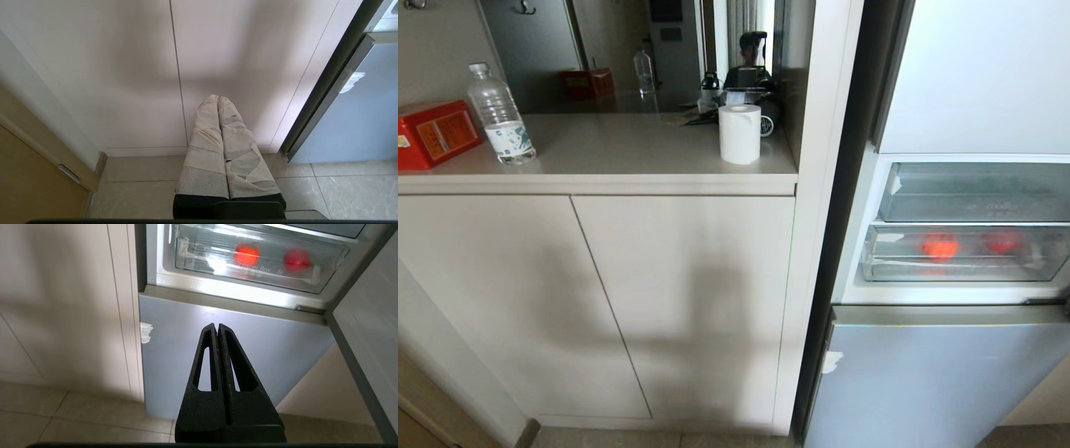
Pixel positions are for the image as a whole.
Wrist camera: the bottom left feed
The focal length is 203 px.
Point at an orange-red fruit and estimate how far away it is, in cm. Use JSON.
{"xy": [246, 255], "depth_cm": 57.0}
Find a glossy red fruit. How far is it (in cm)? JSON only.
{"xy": [296, 258], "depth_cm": 56.7}
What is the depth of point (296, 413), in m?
1.18
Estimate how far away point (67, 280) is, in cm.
65.1
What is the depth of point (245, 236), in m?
0.53
